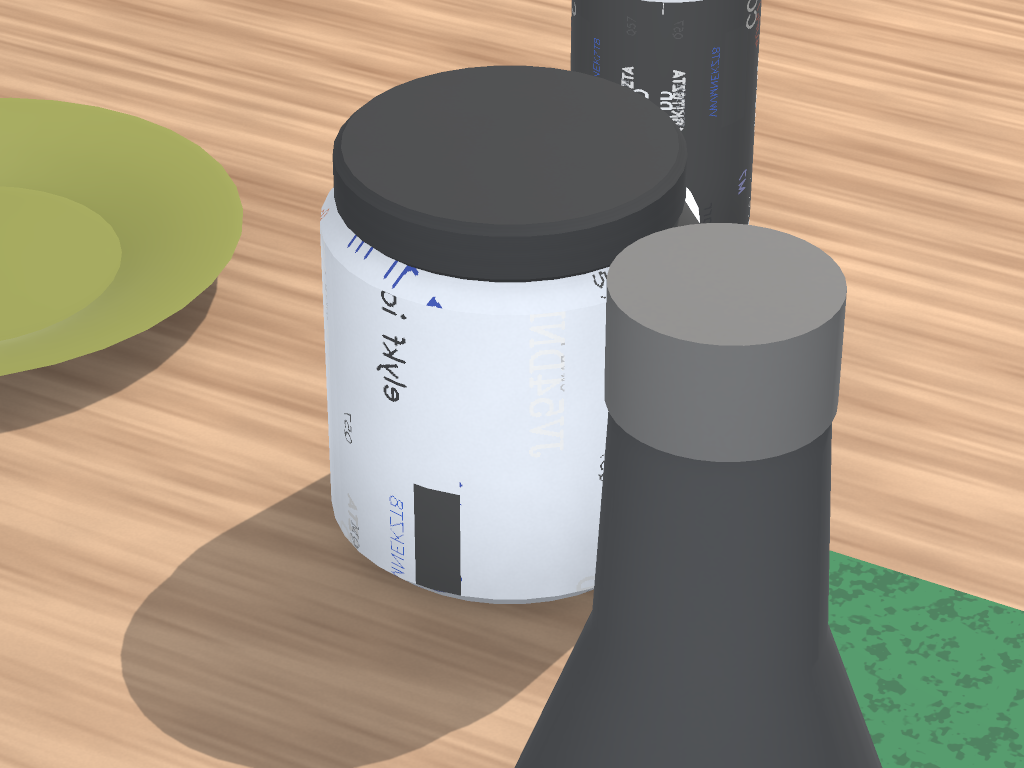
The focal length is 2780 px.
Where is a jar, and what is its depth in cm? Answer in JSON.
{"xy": [483, 319], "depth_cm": 62.1}
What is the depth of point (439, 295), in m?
0.623
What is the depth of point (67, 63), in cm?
91.6
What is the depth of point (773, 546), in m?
0.353
